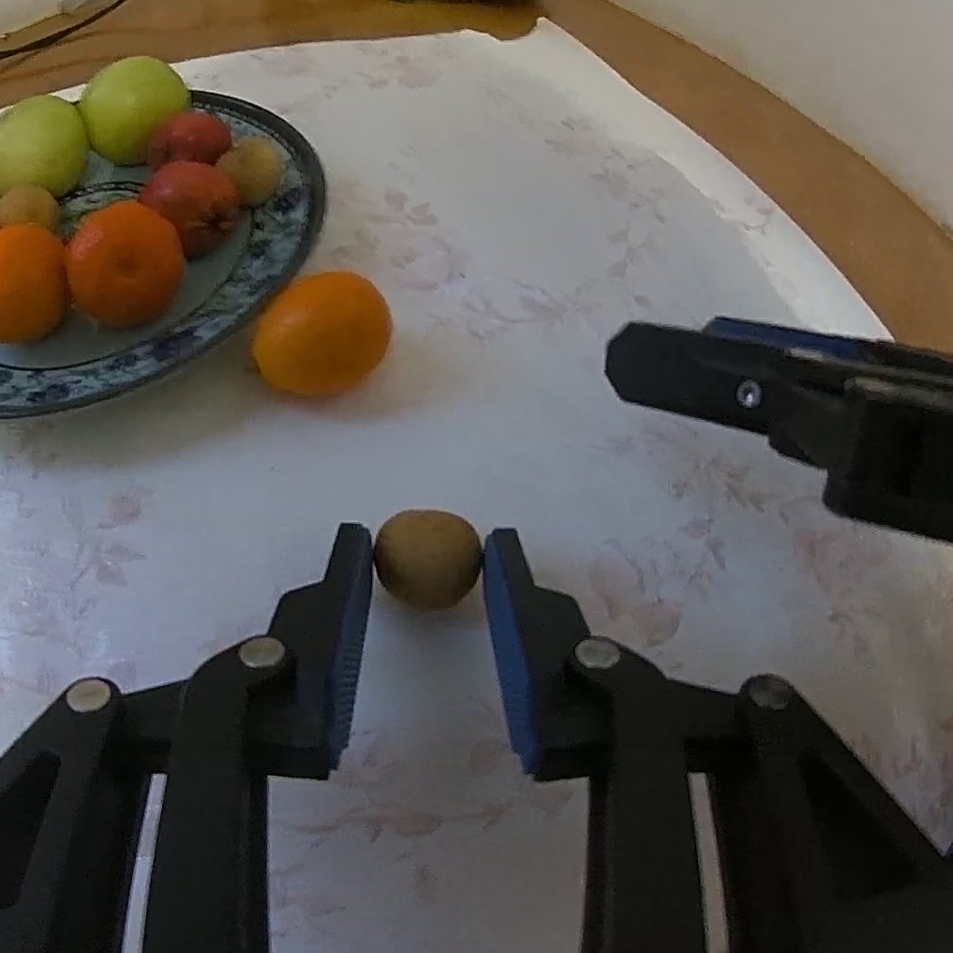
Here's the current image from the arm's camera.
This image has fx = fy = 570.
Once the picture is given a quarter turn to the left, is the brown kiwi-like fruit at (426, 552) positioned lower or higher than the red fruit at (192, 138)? higher
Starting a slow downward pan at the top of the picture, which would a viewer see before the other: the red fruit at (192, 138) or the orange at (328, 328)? the red fruit
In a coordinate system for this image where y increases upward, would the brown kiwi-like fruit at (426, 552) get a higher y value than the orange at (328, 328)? no
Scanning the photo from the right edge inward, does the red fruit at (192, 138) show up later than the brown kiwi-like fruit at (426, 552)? yes
